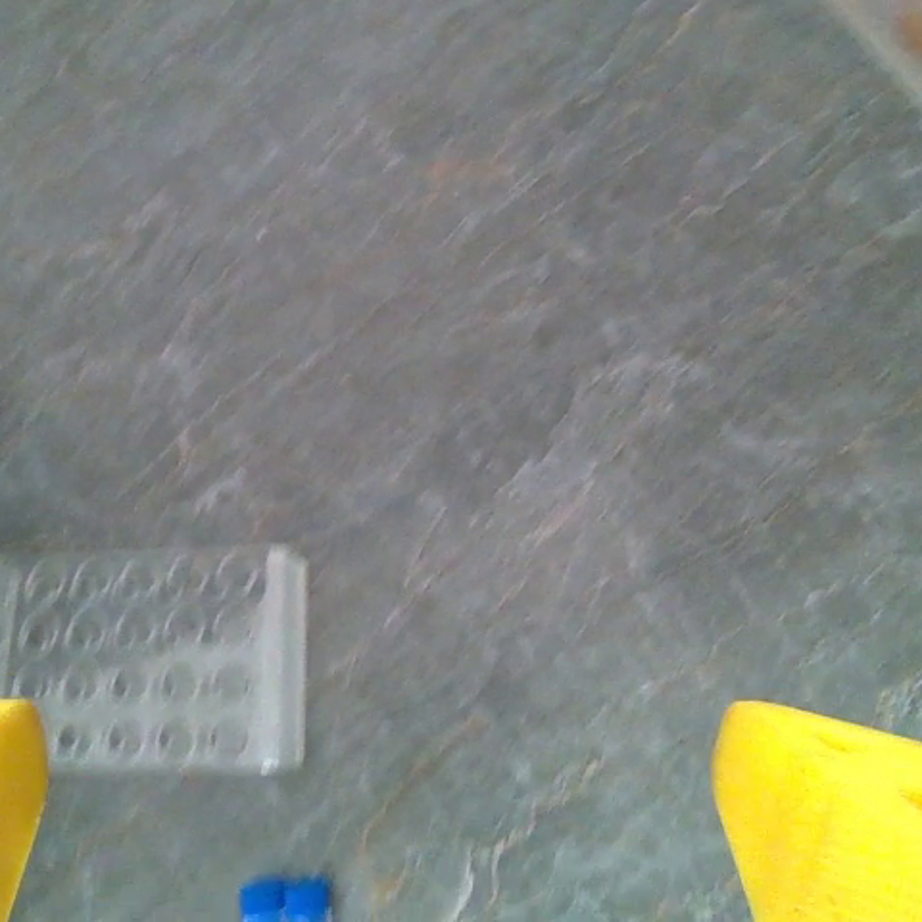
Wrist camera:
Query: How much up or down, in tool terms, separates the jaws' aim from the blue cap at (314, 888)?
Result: Shift 17.3 centimeters down to line up.
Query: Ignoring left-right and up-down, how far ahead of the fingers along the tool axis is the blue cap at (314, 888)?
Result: Estimated 9.7 centimeters.
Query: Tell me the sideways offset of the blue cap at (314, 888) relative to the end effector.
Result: Estimate: 2.3 centimeters to the left.
